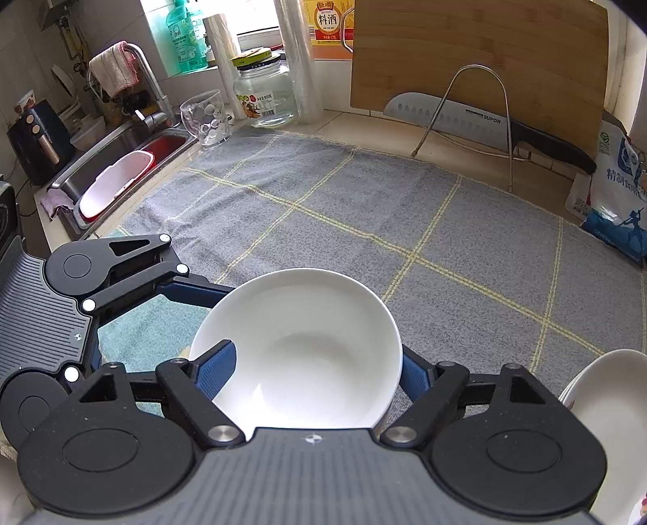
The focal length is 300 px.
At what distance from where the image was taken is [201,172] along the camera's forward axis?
44.8 cm

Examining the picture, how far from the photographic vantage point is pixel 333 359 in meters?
0.15

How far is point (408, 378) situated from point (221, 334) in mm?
97

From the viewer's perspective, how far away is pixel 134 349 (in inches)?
10.70

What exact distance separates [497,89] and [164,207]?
0.49m

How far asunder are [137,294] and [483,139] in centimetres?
40.0

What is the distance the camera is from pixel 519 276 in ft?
0.81

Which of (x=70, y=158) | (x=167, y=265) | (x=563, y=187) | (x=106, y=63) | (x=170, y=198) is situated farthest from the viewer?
(x=70, y=158)

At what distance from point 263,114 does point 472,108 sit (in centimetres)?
36.0

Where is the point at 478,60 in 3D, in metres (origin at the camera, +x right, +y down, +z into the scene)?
(0.204, -0.268, 0.258)

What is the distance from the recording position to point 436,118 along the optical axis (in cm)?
33.4

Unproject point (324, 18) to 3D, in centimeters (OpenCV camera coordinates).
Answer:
(1.9, -43.8, 36.9)

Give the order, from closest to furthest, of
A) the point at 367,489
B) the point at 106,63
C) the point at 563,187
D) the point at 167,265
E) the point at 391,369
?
the point at 367,489, the point at 391,369, the point at 167,265, the point at 563,187, the point at 106,63

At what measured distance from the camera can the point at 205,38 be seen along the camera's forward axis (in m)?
0.56

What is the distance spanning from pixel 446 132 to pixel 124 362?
477 mm

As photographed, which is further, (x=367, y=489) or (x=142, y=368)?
(x=142, y=368)

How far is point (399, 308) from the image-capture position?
0.831 feet

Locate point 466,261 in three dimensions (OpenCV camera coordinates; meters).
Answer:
(0.150, -0.015, 0.268)

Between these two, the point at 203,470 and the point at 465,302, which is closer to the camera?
the point at 203,470

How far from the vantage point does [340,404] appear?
13.5 centimetres

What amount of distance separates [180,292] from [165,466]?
0.13 m

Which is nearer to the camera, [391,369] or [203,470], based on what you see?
[203,470]

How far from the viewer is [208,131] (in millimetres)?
483
